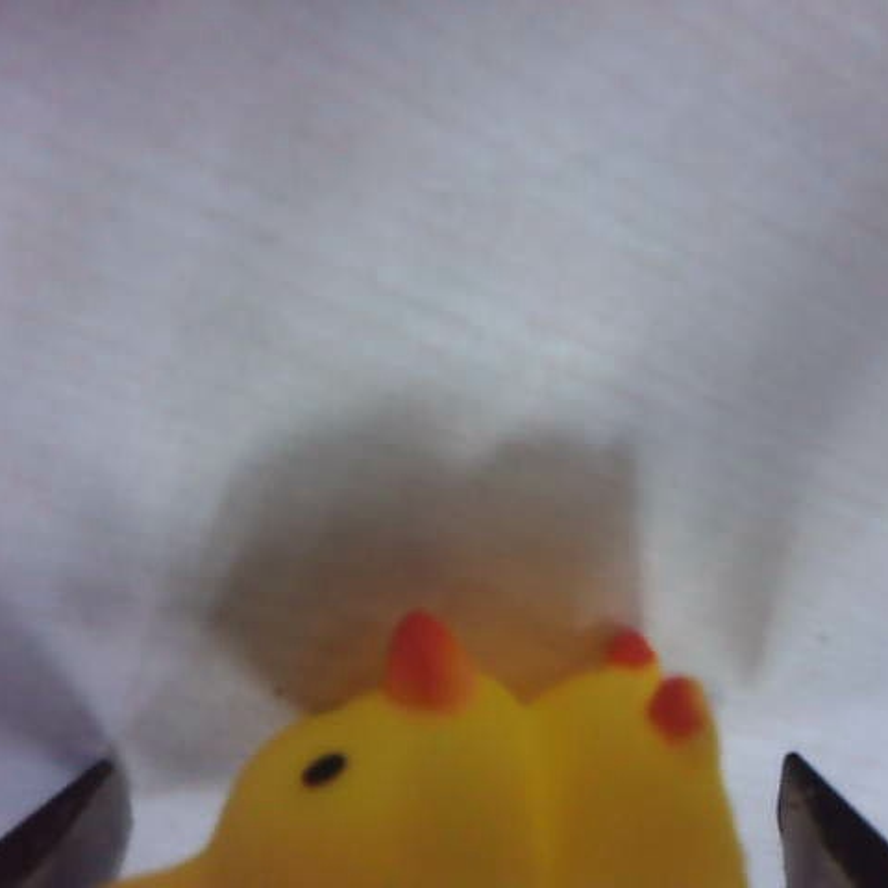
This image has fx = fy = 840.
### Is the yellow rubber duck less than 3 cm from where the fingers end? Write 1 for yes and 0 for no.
1

